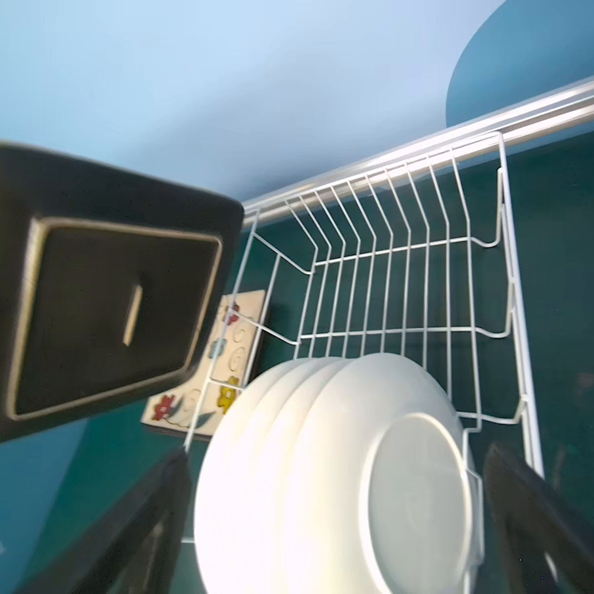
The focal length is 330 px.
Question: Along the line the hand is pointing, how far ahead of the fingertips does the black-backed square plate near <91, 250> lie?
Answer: 15.4cm.

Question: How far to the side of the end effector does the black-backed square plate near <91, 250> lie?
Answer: Left: 16.9cm.

